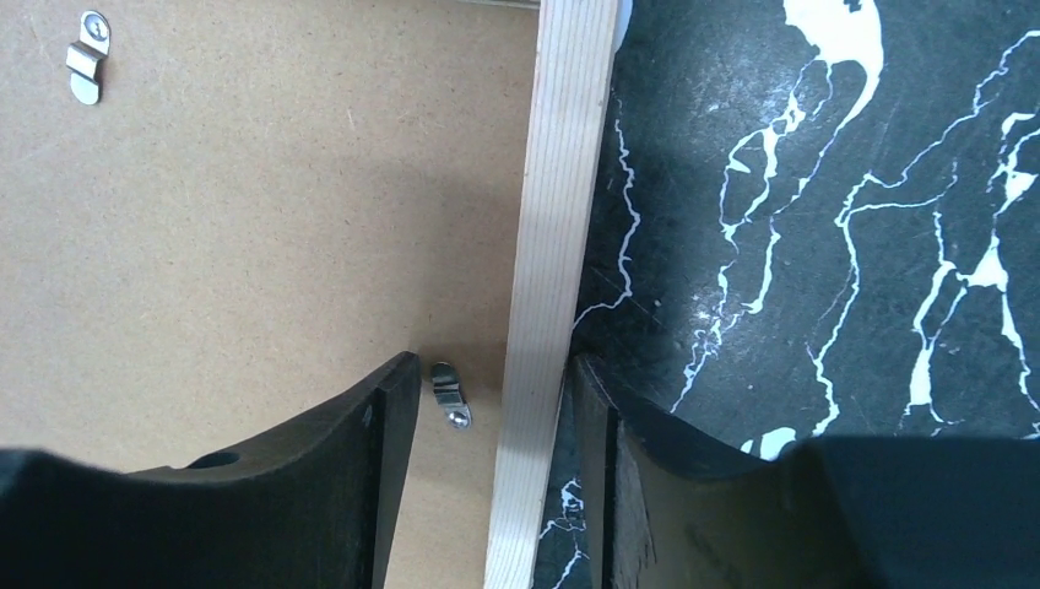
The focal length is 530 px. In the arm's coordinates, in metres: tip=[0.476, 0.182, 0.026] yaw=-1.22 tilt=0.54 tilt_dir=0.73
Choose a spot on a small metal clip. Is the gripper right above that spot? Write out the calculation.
Small metal clip: pixel (442, 373)
Going straight down, the gripper lands at: (492, 362)
Gap right in the image: about -0.014 m
Gap up in the image: about -0.004 m
Image right, in the arm's axes = (cos(yaw), sin(yaw)) = (cos(-1.22), sin(-1.22)) = (0.344, -0.939)
Image up, in the arm's axes = (-sin(yaw), cos(yaw)) = (0.939, 0.344)
Move = gap right * image right + gap up * image up = -0.014 * (0.344, -0.939) + (-0.004) * (0.939, 0.344) = (-0.009, 0.012) m
Target = tip + move = (0.476, 0.182) + (-0.009, 0.012) = (0.467, 0.194) m
Length of the move = sqrt((-0.009)^2 + 0.012^2) = 0.015 m
Lined up (within 0.02 m)? 0.015 < 0.02, so yes
